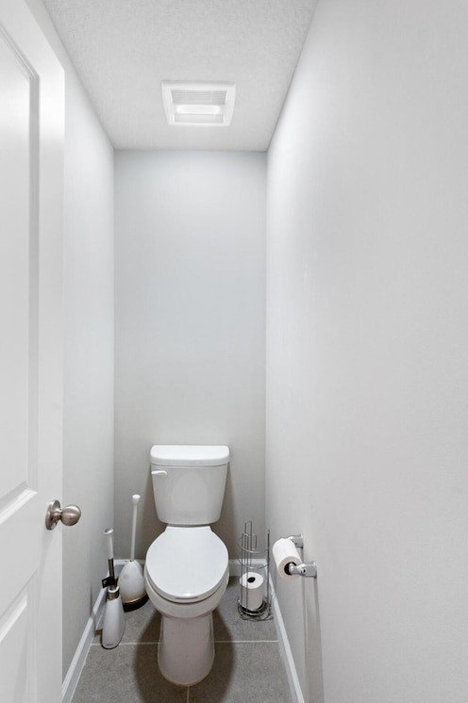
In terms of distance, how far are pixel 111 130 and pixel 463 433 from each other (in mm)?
2132

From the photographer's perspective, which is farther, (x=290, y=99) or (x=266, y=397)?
(x=266, y=397)

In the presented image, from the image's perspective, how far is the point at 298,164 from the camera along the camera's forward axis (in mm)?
1523

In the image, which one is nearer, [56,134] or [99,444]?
[56,134]

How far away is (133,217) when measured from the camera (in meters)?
2.26

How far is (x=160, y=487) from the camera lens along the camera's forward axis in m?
2.17

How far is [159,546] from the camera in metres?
1.85

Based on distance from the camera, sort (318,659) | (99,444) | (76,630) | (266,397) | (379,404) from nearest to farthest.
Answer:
(379,404)
(318,659)
(76,630)
(99,444)
(266,397)

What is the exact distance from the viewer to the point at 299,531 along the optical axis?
1.51 m

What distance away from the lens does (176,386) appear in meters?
2.33

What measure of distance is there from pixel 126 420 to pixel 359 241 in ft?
5.71

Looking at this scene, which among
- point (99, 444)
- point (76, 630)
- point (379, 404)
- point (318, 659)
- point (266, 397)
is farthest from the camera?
point (266, 397)

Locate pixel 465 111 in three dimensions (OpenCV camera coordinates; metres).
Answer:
(0.31, -0.32, 0.56)

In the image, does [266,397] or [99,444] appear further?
[266,397]

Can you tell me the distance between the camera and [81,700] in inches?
60.8

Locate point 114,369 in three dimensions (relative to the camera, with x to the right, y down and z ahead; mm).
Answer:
(-669, 100, 2287)

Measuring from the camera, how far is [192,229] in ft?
7.53

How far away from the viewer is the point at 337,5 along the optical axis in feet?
3.53

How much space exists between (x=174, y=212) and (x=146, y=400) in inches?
41.8

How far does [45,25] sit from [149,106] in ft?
2.03

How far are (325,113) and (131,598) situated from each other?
87.7 inches

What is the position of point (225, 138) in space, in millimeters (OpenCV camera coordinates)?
(-50, -1120, 2136)

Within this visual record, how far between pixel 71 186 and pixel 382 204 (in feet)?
3.93
